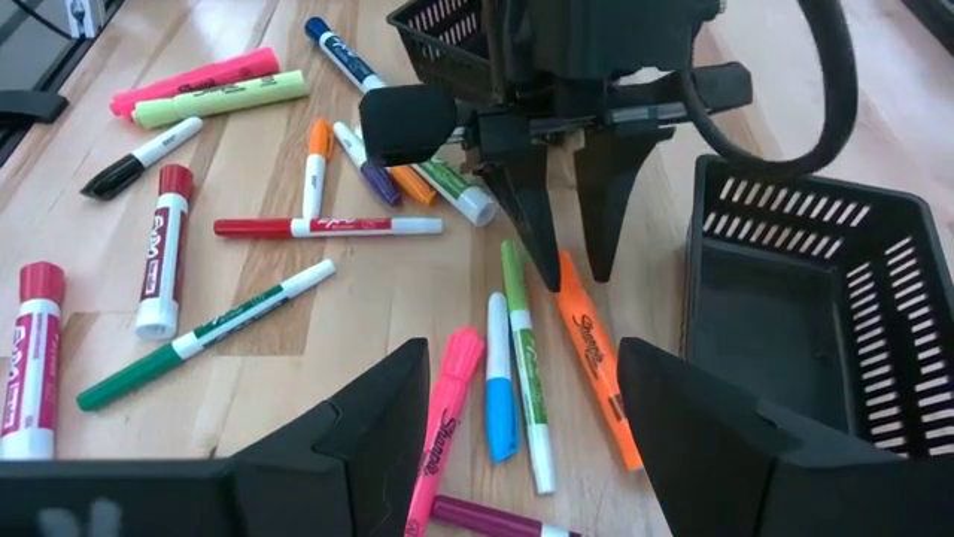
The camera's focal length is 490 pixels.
To put the green marker at <190, 343> at the image centre by turning the camera, should the camera turn right or left? left
If a scanner swept across the photo starting from its left edge, which would it reach first, the green marker at <190, 343> or the light-blue marker at <501, 400>? the green marker
